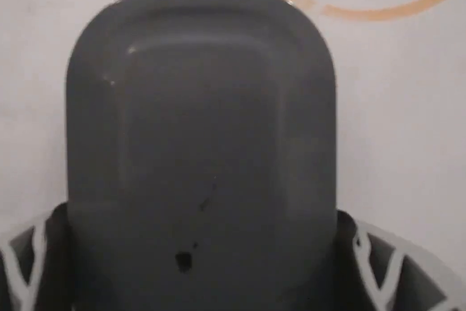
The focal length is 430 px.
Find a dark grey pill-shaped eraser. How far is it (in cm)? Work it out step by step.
Pixel: (200, 90)
Edges: (73, 240), (333, 238)
Size in pixels = sqrt((333 - 73)**2 + (240 - 238)**2) = 260 px
True size ~ 5.7 cm
Depth = focal length * true size / size in pixels = 430 * 5.7 / 260 = 9.4 cm
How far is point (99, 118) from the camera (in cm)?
9.1
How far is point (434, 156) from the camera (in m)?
0.12
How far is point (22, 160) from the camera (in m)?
0.12
